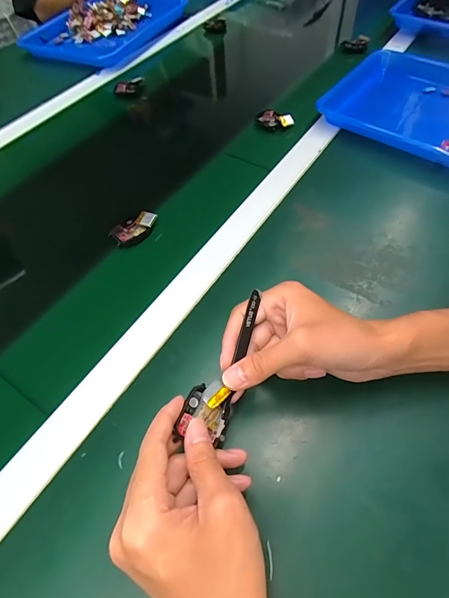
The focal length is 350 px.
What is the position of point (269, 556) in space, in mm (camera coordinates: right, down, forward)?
(33, 188, 257)

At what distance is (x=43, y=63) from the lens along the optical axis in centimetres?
73.6

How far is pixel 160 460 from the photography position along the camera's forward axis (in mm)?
221

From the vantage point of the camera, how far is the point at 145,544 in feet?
0.611

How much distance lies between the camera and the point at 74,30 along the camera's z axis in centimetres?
77.2

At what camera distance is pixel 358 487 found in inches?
11.03

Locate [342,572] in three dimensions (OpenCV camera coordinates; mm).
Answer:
(85, 196, 251)

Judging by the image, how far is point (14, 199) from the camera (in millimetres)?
1361

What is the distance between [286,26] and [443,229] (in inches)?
45.46

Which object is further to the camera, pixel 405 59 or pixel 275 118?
pixel 405 59

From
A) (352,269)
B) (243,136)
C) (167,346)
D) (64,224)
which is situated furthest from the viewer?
(64,224)

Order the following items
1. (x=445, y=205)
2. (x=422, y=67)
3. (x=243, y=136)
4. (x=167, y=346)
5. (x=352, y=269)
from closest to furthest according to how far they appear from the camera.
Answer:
(x=167, y=346) → (x=352, y=269) → (x=445, y=205) → (x=243, y=136) → (x=422, y=67)

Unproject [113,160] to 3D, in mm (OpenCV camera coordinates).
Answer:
(-438, -549, 1409)

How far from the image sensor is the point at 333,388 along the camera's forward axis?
321 mm

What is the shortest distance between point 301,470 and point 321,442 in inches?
1.15

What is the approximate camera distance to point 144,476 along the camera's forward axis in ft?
0.692

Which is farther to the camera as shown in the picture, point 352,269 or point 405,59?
point 405,59

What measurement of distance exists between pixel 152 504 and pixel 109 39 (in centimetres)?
91.4

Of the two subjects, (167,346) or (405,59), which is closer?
(167,346)

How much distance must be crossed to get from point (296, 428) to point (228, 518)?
12.0cm

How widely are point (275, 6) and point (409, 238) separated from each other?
1.117 metres

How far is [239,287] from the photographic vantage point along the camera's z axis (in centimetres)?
39.3

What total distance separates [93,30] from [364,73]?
0.587 meters
